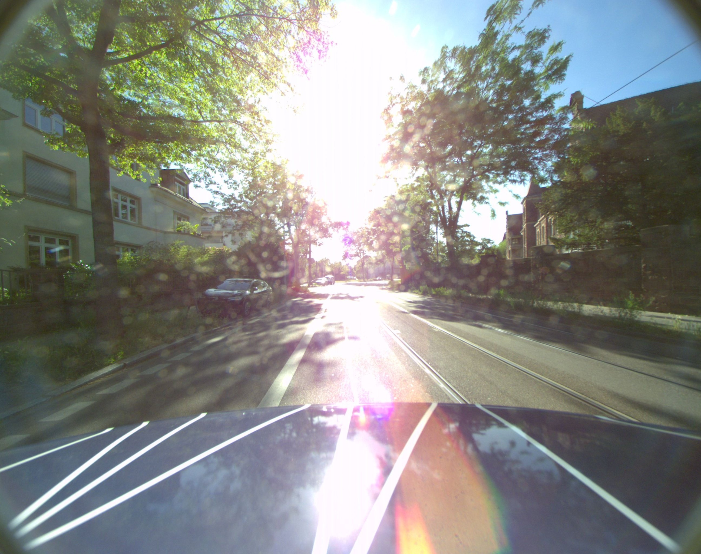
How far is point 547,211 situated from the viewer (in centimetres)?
1558

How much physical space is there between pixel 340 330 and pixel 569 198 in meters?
14.7

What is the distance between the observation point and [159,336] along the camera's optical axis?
623 centimetres

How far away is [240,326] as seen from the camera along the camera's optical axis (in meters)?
9.14

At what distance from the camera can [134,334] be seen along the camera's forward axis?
572 centimetres

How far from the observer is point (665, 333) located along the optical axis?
5799mm

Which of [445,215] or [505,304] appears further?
[445,215]

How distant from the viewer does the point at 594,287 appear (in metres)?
10.1

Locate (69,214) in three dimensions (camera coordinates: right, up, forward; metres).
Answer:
(-13.89, 3.20, 12.10)

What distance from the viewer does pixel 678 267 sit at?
7.56 metres

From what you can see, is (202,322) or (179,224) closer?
(202,322)

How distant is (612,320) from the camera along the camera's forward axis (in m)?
6.20

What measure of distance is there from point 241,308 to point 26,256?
9.60 meters

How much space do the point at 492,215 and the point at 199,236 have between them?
23.4 meters

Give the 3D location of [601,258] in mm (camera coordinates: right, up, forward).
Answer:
(9898, 833, 9758)

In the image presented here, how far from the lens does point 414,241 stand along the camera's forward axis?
43.9 metres

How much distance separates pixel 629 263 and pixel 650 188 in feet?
16.6

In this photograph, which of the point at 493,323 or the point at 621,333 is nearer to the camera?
the point at 621,333

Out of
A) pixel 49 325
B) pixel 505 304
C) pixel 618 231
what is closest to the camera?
pixel 49 325

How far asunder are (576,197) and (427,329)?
12038mm

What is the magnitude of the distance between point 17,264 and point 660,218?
32229mm

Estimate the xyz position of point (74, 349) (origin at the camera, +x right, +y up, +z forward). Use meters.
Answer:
(-6.17, -1.56, 5.47)

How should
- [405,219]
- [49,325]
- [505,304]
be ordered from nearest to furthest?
[49,325] < [505,304] < [405,219]
